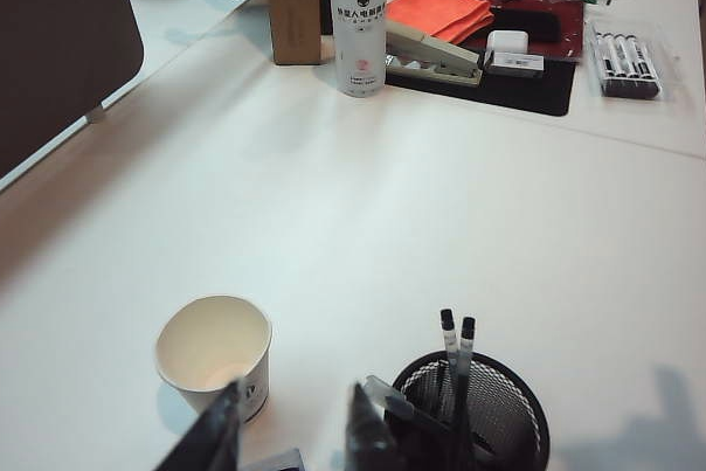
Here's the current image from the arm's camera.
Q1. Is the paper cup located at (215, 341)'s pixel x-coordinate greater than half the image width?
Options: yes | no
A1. no

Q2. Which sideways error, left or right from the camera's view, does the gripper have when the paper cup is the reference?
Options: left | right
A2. right

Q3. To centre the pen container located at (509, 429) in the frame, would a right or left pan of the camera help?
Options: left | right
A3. right

